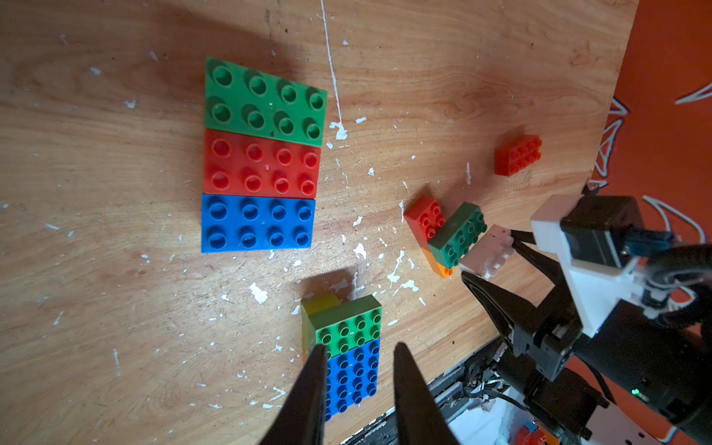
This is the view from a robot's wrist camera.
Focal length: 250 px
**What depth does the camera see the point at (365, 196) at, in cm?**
23.2cm.

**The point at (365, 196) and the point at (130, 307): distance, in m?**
0.185m.

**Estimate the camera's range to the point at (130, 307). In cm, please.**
16.2cm.

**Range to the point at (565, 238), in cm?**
18.1cm.

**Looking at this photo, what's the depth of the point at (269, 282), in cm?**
20.6cm.

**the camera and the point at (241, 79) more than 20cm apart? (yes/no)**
No.

